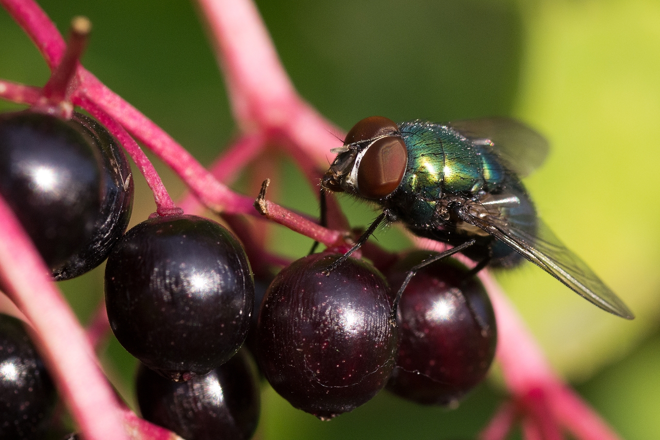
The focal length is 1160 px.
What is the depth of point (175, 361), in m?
0.034
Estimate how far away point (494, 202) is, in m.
0.045
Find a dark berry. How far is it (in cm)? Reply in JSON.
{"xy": [327, 335], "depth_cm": 3.5}
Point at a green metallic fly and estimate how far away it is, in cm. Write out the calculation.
Pixel: (461, 193)
Edges: (348, 134), (633, 317)
Apparent size = √((633 - 348)² + (317 - 134)²) = 339 px
True size ≈ 1.3 cm
Depth = focal length × true size / apparent size = 1160 × 1.3 / 339 = 4.4 cm
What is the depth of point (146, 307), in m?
0.034
